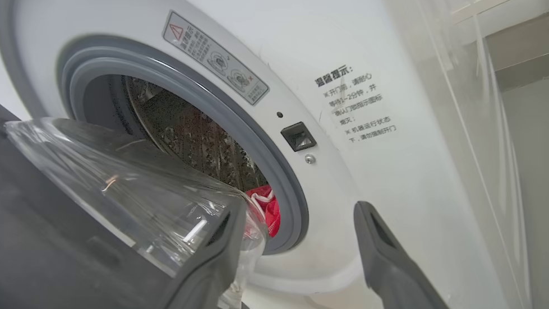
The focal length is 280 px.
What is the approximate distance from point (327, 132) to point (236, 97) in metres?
0.083

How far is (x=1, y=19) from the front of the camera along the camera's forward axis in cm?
27.8

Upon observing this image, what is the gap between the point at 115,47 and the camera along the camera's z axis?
24.7 cm

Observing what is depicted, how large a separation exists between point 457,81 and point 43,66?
409 millimetres

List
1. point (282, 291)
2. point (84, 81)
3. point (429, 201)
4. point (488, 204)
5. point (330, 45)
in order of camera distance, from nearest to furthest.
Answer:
point (330, 45) → point (429, 201) → point (488, 204) → point (84, 81) → point (282, 291)

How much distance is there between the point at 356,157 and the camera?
18.1 cm

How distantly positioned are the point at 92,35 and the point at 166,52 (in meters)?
0.079

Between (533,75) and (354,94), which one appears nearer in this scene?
(354,94)

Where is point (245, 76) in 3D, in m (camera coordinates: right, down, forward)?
(-0.021, -0.055, 0.204)

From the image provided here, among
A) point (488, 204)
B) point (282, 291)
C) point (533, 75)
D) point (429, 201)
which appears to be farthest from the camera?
point (533, 75)

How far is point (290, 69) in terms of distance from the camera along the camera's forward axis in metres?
0.161

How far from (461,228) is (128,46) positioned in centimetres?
29.1

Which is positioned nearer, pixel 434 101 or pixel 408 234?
pixel 434 101

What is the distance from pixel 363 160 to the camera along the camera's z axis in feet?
0.589

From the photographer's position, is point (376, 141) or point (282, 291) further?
point (282, 291)

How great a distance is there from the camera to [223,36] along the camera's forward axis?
191 millimetres

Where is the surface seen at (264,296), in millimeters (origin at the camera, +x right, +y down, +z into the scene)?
(-21, 278, 511)

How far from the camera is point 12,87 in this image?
0.365 m

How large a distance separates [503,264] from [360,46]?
0.235m

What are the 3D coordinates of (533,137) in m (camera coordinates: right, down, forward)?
(0.630, -0.046, 0.629)

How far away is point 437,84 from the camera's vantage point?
153mm

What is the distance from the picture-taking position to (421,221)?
192 millimetres
